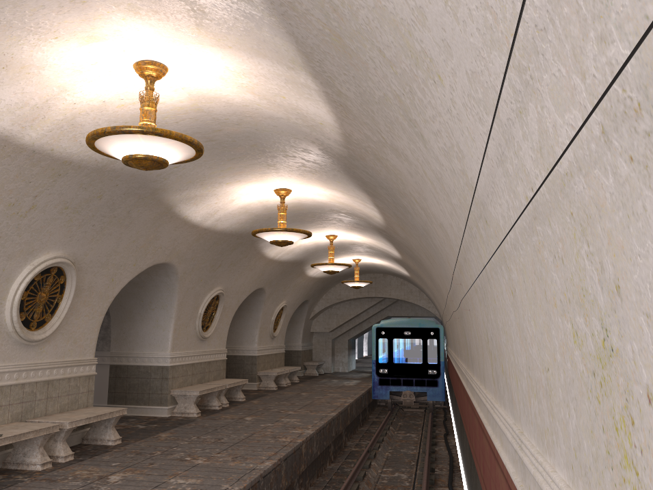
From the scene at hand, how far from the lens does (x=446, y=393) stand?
2777 cm

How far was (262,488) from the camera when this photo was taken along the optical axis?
7250 millimetres

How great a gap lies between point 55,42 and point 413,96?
137 inches

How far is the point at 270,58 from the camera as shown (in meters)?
4.66

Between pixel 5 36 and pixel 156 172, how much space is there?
348cm

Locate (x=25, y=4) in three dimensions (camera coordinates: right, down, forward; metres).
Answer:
(-2.18, -1.74, 4.34)

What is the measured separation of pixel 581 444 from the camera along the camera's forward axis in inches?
59.1

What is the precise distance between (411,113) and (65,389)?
7.44m

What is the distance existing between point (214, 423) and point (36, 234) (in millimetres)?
5232

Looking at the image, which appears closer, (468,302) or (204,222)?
(468,302)

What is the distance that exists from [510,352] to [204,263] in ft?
32.7

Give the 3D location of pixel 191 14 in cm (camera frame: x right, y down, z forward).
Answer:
(-98, -166, 436)

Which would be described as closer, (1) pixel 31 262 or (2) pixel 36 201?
(2) pixel 36 201

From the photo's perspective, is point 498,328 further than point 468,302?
No

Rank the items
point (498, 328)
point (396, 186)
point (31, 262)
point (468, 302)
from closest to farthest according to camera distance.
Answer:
point (498, 328), point (468, 302), point (396, 186), point (31, 262)

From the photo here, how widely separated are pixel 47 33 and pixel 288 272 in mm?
13156

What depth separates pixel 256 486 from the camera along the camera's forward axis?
7.01m

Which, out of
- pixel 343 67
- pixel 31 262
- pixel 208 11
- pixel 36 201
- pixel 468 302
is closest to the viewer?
pixel 343 67

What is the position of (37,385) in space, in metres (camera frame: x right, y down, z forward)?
(-3.83, 1.86, 8.03)

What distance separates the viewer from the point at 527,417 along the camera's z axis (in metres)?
2.44

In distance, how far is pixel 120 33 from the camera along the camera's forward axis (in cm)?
484

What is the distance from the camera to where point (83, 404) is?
356 inches

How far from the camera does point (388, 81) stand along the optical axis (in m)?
3.06
